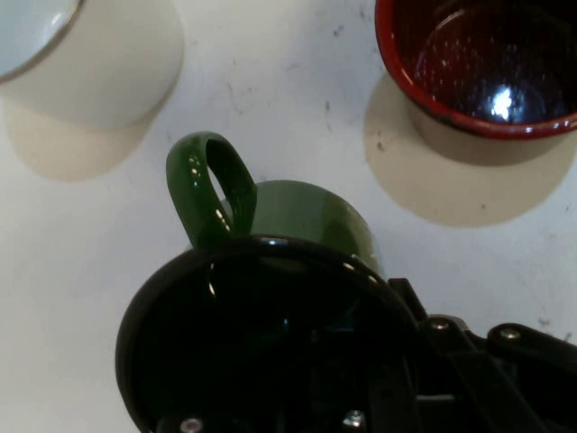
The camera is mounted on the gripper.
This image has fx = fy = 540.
How far does the spot at (x=429, y=247) lie from the point of view of this shot? Measure in inches. Digits only. 10.9
Estimate the distance that separates the spot at (x=517, y=118) and the white mug at (x=77, y=54). Measure in inches. Digits only. 8.2
Would the spot at (x=186, y=47) be more than 27 inches from the camera in this shot? (yes/no) no
Guess how far the white mug at (x=77, y=54) is from the lens. Measure in inches. Digits only. 9.5
The spot at (x=40, y=108) from the red mug at (x=483, y=63), distance? Measure in inches. Digits only. 8.7
Does the spot at (x=517, y=118) sit beyond the 8 inches mark from the camera? (yes/no) yes
Is the camera more than 5 inches away from the red mug at (x=483, y=63)? (yes/no) yes
